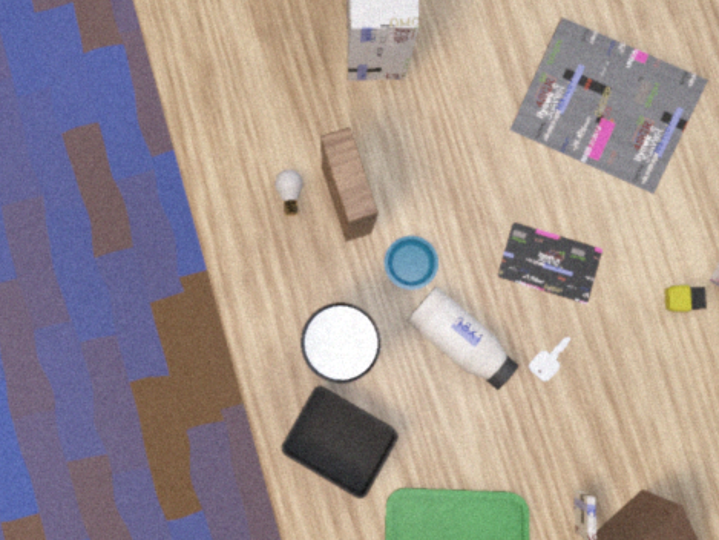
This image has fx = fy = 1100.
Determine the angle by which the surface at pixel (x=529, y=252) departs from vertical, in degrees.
90
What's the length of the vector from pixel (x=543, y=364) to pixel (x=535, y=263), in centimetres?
9.3
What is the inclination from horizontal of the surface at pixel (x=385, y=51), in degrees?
90
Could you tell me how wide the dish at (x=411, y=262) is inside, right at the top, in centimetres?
4.3
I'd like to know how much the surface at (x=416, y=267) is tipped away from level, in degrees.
0
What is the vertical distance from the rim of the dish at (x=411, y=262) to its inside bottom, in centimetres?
0.8
